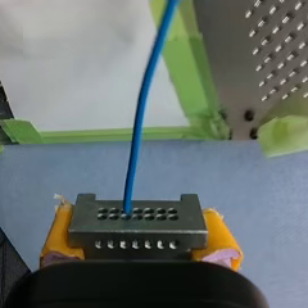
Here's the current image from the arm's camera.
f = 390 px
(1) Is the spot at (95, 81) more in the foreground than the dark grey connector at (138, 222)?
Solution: No.
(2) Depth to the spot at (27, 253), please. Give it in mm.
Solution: Approximately 814 millimetres.
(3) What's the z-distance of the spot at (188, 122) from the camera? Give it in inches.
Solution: Approximately 18.6 inches.
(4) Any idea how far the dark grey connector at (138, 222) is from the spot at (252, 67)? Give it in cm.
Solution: Approximately 30.5 centimetres.
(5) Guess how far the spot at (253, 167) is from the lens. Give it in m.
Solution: Approximately 0.540 metres.
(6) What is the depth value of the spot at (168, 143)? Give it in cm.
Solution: Approximately 53.9 centimetres.
